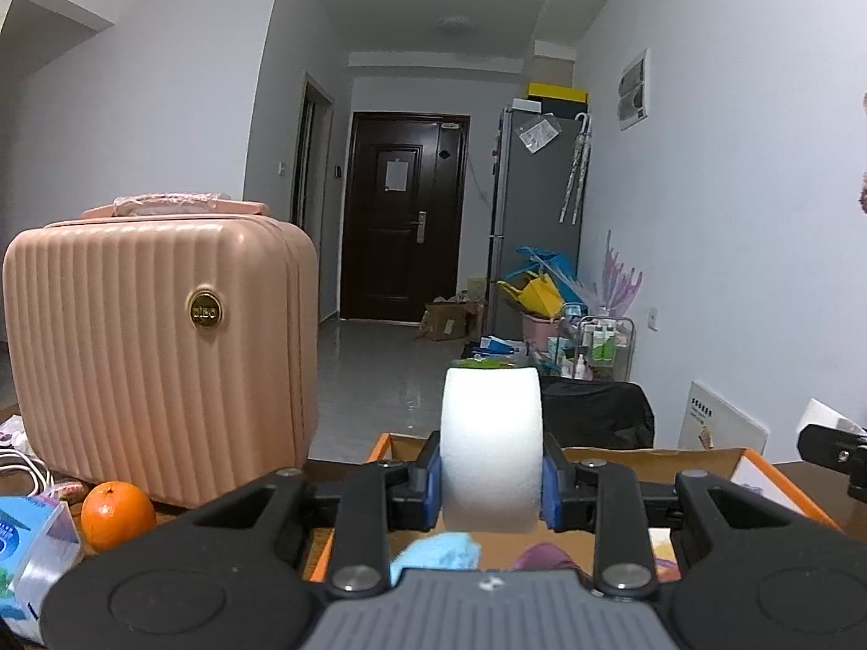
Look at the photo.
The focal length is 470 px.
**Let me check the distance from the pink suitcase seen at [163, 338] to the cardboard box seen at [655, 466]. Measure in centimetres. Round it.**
It's about 40 cm.

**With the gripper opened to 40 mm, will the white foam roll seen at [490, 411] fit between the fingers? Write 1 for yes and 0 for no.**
1

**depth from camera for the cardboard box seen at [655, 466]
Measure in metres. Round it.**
Maybe 0.37 m.

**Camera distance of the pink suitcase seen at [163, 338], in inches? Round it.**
About 10 in from the camera.

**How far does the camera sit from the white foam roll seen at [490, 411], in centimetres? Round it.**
It's about 13 cm away.

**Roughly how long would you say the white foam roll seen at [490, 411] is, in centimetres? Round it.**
Roughly 5 cm at its longest.

